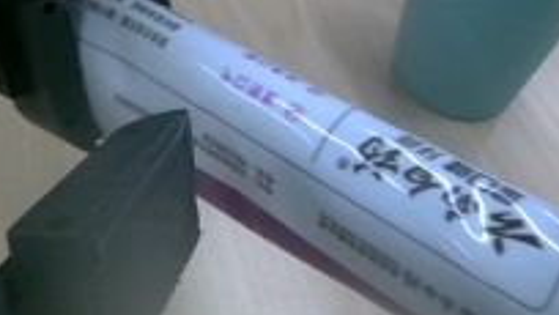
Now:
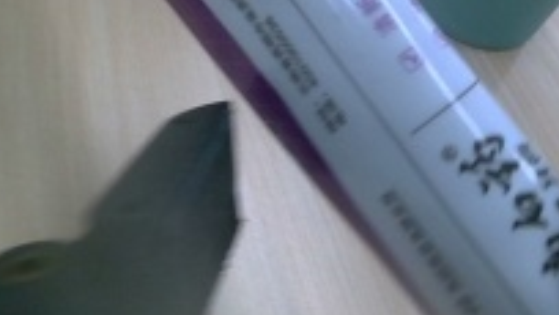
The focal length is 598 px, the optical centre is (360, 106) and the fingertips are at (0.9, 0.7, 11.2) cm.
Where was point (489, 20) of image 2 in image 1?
[467, 94]
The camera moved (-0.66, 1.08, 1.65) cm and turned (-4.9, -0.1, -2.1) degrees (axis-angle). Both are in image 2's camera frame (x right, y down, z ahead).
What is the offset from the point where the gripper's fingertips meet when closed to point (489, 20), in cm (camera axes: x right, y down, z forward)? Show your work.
In image 1: (467, 94)
Lens distortion: small
Without the rotation = (467, 94) rotated by (4.9, 0.1, 2.1) degrees = (470, 47)
Shift in y = 47 − 20 = 27 px
Pixels from centre = 47 − 106 = -59 px
Depth = (focal length × move down − pixels from centre × move ahead) / shift = (598 × 1.08 − (-59) × 1.65) / 27 = (645.84 − (-97.35)) / 27 = 743.19 / 27 = 27.5 cm
Right of the camera = (x − centre x) × depth / focal length = (489 − 360) × 27.5 / 598 = 5.9 cm
Down from the camera = (y − centre y) × depth / focal length = (20 − 106) × 27.5 / 598 = -4.0 cm
From the fingertips = (right, down, depth) − fingertips = (5.9, -4.0, 27.5) − (0.9, 0.7, 11.2) = (5.0, -4.7, 16.3) cm
Between the fingers? no
